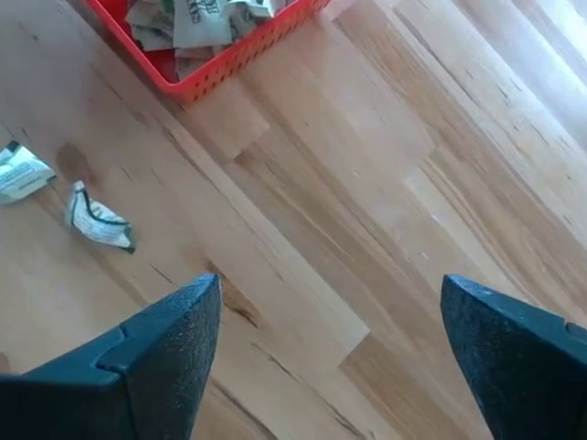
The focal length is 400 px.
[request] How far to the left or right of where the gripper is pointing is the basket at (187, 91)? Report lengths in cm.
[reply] left: 7.3cm
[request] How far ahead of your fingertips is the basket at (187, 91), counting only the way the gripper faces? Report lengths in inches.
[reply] approximately 5.5in
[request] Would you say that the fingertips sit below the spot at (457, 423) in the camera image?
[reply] no
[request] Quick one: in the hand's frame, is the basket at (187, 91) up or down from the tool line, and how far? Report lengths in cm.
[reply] up: 4.6cm
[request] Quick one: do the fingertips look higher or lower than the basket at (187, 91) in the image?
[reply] lower
